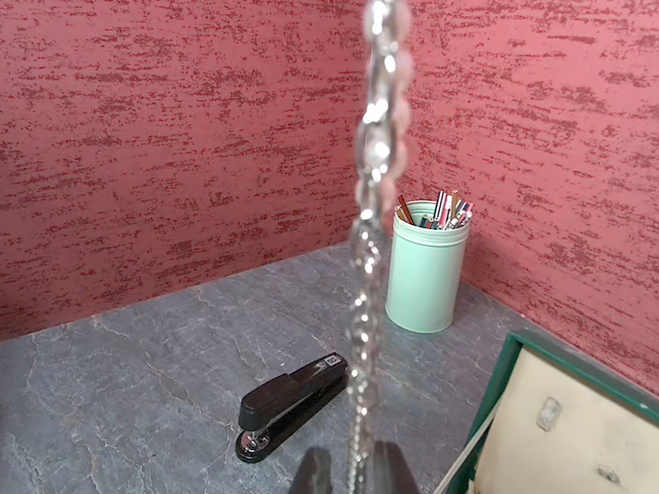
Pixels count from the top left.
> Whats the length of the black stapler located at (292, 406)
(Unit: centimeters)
14.7 cm.
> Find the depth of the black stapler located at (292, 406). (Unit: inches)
17.1 in or so.
